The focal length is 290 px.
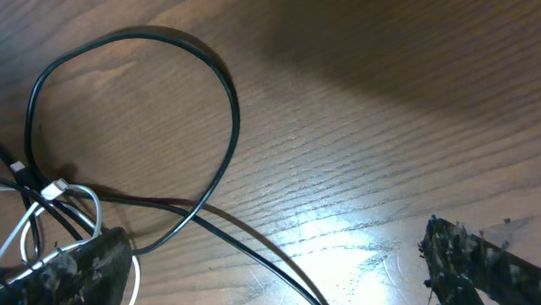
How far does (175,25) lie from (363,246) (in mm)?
192

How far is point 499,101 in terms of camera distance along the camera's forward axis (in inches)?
6.17

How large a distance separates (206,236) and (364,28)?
17.5cm

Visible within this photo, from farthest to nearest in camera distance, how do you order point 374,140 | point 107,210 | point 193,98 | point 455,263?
point 107,210, point 193,98, point 374,140, point 455,263

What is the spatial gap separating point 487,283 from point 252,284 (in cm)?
17.1

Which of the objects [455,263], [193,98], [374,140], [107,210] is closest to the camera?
[455,263]

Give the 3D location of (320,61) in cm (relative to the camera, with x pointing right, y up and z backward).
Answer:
(3.0, 5.5, -17.7)

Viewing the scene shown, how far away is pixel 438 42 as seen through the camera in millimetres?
160

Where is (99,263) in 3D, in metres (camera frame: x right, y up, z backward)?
(-0.046, -0.030, -0.078)

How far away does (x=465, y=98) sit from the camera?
161 mm

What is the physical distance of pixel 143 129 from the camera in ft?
0.706

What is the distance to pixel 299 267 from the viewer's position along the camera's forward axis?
0.201 m

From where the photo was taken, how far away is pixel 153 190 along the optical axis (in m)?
0.221

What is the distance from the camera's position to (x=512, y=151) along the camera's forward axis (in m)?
0.159

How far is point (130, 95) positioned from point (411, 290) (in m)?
0.233

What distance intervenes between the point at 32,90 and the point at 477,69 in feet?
1.023

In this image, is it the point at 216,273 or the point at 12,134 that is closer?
the point at 216,273

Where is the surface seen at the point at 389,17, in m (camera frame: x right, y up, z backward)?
(0.067, 0.076, -0.164)

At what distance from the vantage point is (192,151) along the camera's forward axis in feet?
0.682

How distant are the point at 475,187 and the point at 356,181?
6.5 cm

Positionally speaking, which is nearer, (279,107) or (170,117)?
(279,107)

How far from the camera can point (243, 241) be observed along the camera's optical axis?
209 millimetres

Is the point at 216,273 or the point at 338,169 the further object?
the point at 216,273
